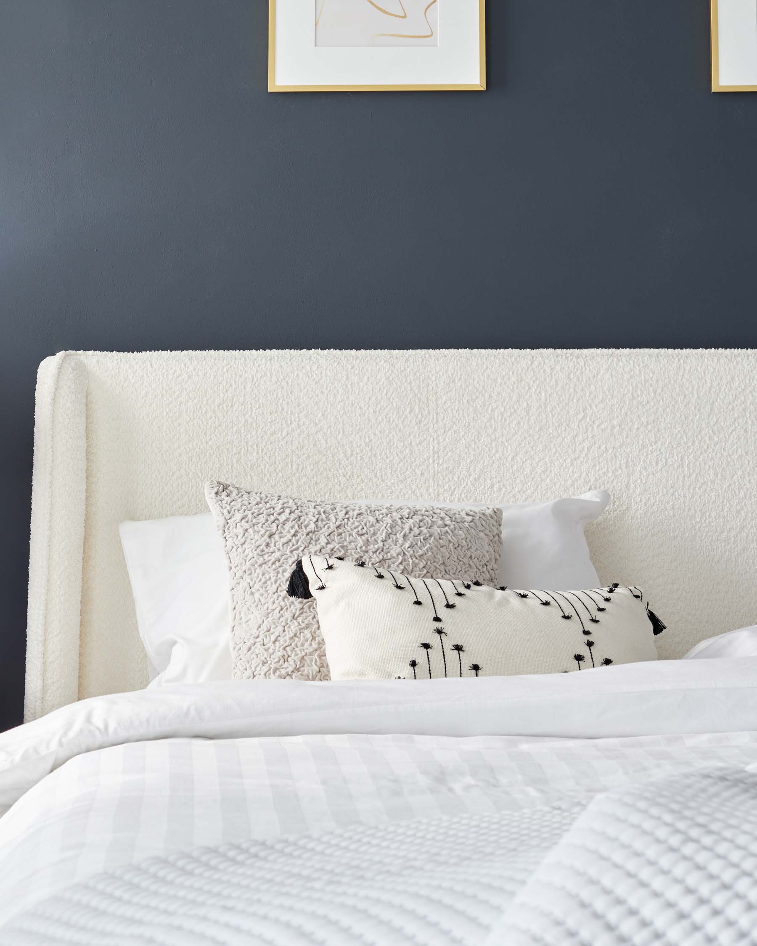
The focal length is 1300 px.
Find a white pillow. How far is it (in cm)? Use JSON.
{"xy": [202, 577], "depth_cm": 196.8}
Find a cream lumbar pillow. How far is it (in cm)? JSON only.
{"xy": [467, 625], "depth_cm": 165.4}
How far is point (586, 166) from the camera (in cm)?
227.7
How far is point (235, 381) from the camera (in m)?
2.138
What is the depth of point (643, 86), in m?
2.281
